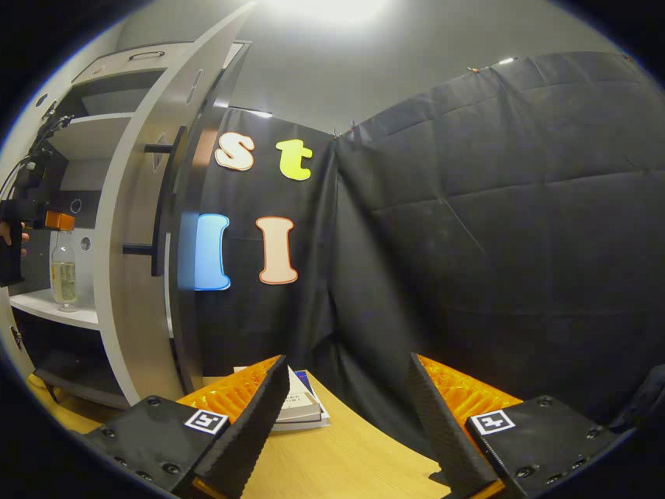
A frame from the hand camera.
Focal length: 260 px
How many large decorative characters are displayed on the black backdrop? Four characters
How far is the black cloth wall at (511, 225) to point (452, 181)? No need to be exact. ~10 inches.
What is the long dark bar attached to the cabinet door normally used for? It is a handle, normally used for pulling the door open or pushing it closed.
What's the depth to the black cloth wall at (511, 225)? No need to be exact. ~21 inches.
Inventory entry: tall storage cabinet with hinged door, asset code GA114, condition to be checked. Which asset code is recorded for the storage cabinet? GA114
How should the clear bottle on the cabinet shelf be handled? It should be gripped firmly around its body and kept upright so that any contents do not spill.
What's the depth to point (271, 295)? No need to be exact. ~36 inches.
